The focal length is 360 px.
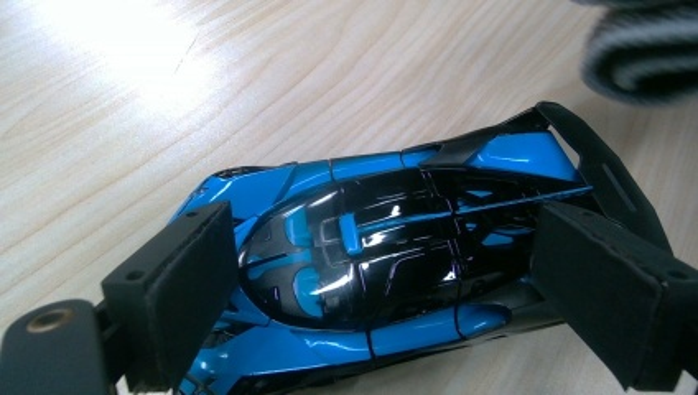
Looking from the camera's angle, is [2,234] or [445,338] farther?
[2,234]

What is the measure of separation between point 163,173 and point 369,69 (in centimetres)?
10.4

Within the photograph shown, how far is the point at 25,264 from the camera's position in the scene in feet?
0.395

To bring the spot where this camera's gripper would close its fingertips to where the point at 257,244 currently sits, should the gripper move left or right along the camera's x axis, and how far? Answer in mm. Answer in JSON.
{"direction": "left", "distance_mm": 36}

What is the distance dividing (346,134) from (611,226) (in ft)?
0.338

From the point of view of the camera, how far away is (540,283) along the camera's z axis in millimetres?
91

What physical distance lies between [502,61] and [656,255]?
0.144 meters

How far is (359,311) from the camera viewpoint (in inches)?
3.60

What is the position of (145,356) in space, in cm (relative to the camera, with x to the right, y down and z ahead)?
(-3.5, 2.7, 6.0)

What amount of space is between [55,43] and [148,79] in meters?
0.057

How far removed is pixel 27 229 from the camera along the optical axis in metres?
0.127

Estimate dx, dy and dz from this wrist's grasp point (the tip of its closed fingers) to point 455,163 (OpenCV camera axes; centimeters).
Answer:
(2.4, -1.8, 0.1)

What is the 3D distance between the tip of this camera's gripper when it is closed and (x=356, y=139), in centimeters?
5.1

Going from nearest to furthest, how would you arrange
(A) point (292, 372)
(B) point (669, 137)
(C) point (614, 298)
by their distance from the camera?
(C) point (614, 298) → (A) point (292, 372) → (B) point (669, 137)

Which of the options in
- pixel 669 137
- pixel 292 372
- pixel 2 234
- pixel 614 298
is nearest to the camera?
pixel 614 298

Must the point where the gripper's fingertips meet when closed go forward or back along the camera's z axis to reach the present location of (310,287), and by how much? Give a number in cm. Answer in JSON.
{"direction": "back", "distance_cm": 1.8}

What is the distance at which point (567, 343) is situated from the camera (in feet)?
0.377

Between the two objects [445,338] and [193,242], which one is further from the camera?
[445,338]

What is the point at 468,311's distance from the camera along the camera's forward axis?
0.095 meters

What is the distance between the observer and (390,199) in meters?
0.100

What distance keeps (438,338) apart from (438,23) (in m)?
0.168

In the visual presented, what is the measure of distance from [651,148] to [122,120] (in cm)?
23.1

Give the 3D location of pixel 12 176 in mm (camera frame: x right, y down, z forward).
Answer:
(-130, -8, 137)

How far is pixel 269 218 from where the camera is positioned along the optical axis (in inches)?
4.22

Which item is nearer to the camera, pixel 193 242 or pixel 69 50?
pixel 193 242

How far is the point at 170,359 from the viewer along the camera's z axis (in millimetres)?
63

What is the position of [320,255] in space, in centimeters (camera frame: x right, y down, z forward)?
(-0.8, 1.6, 9.8)
